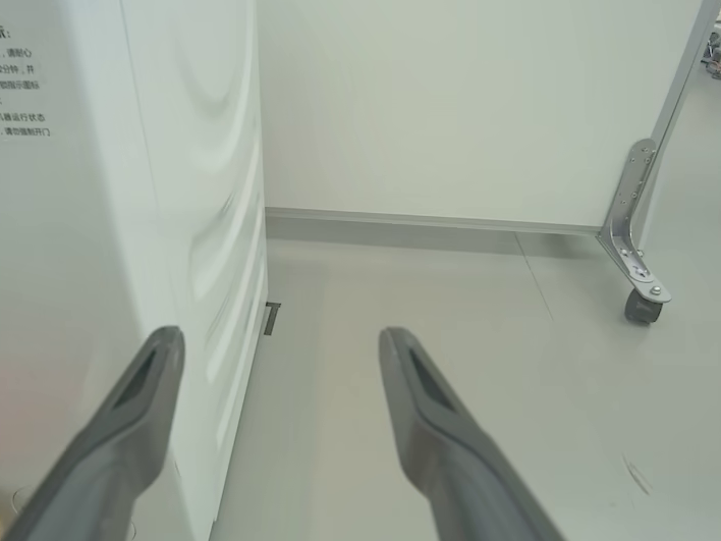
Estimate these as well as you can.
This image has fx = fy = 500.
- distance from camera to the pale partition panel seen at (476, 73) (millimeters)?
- The pale partition panel seen at (476, 73) sits about 809 millimeters away.
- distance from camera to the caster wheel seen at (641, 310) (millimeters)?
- The caster wheel seen at (641, 310) sits about 807 millimeters away.
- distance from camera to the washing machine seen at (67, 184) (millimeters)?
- The washing machine seen at (67, 184) sits about 218 millimeters away.
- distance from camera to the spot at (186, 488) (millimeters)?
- The spot at (186, 488) sits about 360 millimeters away.
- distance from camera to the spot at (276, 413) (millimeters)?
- The spot at (276, 413) sits about 607 millimeters away.
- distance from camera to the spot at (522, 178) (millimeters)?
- The spot at (522, 178) sits about 891 millimeters away.
